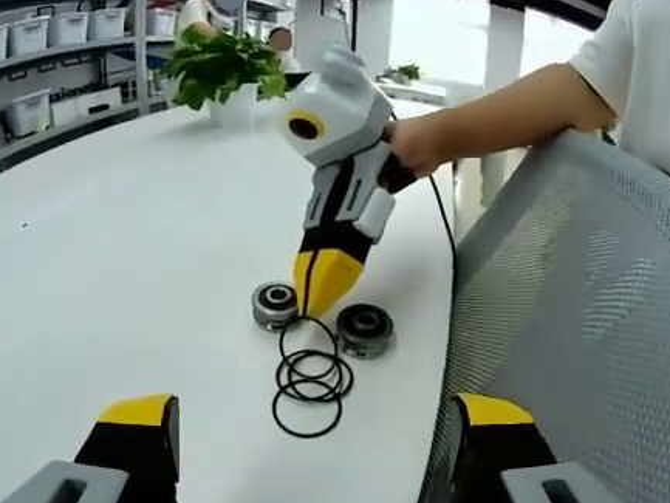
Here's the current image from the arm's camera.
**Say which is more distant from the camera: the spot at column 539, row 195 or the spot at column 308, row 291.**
spot at column 539, row 195

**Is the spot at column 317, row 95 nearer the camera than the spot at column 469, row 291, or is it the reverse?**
spot at column 317, row 95

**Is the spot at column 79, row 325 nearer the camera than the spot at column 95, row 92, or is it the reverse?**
spot at column 79, row 325

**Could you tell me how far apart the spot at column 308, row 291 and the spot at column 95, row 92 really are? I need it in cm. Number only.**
262.3

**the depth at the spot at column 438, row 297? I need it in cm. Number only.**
29.2

